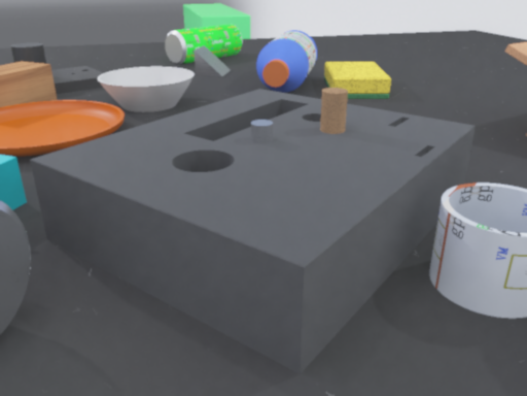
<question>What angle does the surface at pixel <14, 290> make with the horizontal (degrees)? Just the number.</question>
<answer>90</answer>
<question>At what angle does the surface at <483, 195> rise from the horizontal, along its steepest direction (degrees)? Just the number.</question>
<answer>90</answer>
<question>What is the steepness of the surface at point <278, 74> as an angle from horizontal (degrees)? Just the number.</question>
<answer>90</answer>
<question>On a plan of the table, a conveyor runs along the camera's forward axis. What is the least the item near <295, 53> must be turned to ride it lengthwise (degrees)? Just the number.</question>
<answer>12</answer>
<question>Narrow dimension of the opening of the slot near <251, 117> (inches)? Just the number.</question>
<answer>1.0</answer>
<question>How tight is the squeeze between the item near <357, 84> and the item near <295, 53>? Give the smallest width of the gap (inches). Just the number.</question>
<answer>0.6</answer>
